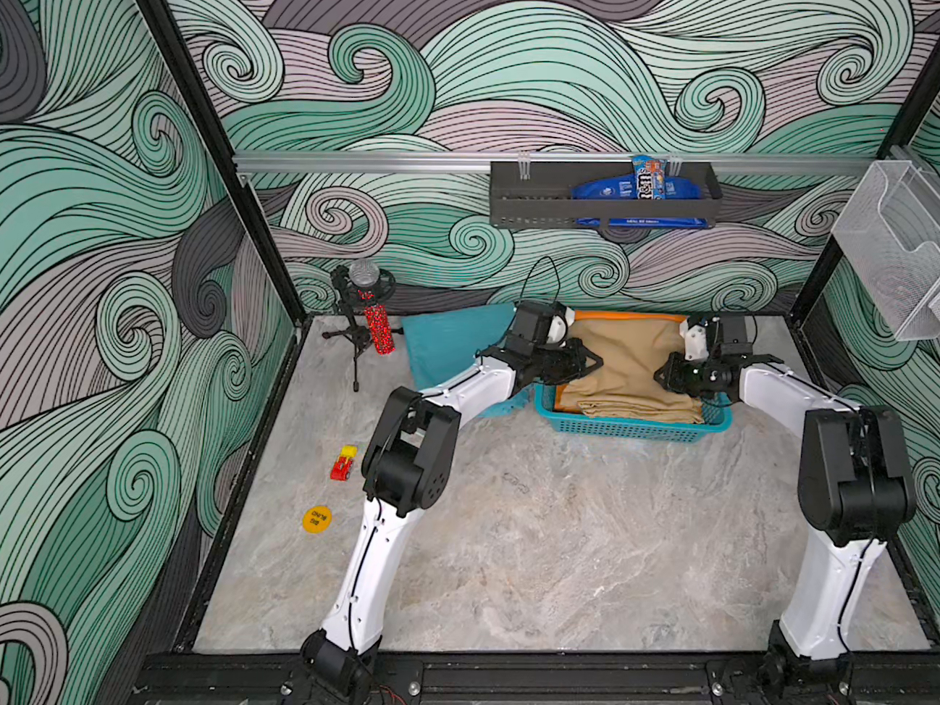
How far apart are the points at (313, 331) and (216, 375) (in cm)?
27.7
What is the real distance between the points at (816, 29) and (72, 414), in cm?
119.2
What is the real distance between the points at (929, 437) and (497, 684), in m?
0.806
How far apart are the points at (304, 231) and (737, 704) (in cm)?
113.4
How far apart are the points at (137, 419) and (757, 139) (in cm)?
111.4
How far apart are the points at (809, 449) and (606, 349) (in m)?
0.527
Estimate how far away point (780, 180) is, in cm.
102.2
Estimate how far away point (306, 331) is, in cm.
122.0
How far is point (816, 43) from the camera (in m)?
0.843
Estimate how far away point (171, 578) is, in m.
0.833
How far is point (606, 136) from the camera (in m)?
0.956
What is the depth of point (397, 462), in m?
0.626
